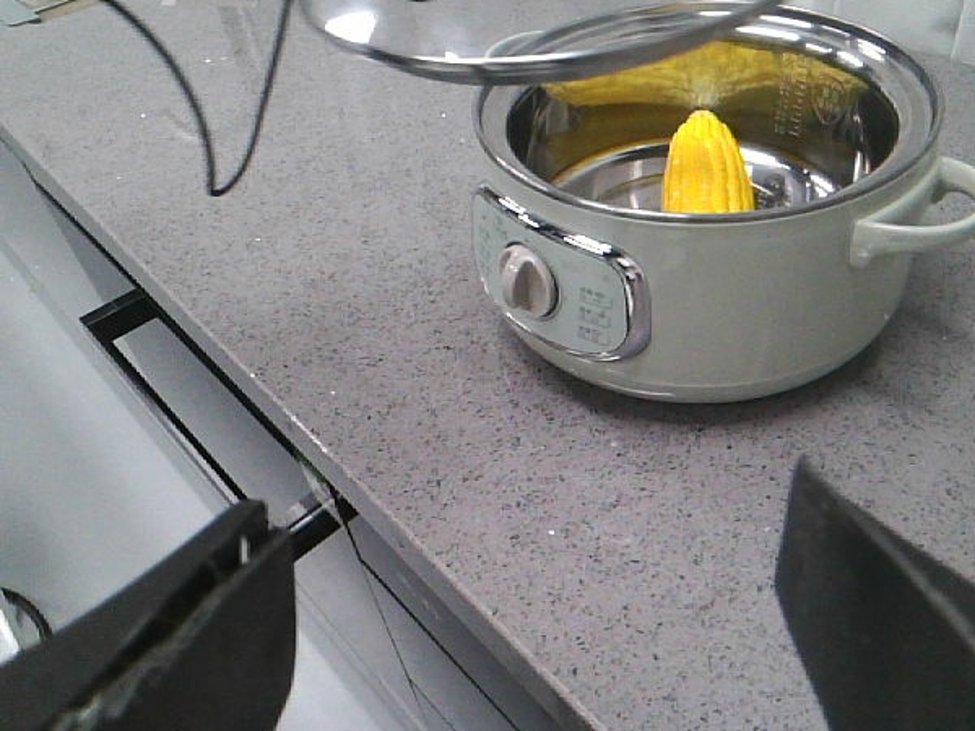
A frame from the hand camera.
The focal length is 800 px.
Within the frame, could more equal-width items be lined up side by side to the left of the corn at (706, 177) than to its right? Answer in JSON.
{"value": "yes"}
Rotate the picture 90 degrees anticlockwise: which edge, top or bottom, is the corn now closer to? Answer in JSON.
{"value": "top"}
